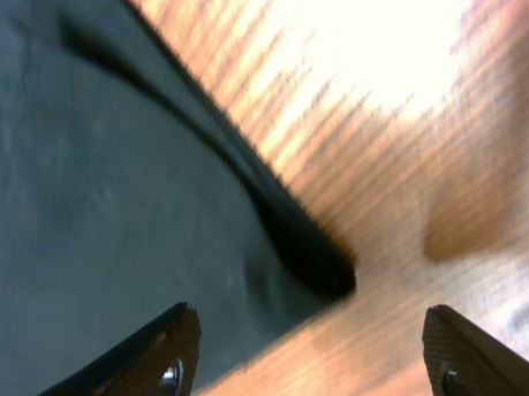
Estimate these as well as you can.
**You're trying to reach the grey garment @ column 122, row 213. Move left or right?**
left

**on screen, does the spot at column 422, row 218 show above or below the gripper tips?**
above

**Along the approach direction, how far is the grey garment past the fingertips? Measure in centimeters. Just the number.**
6

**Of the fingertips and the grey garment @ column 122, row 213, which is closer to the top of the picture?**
the grey garment @ column 122, row 213

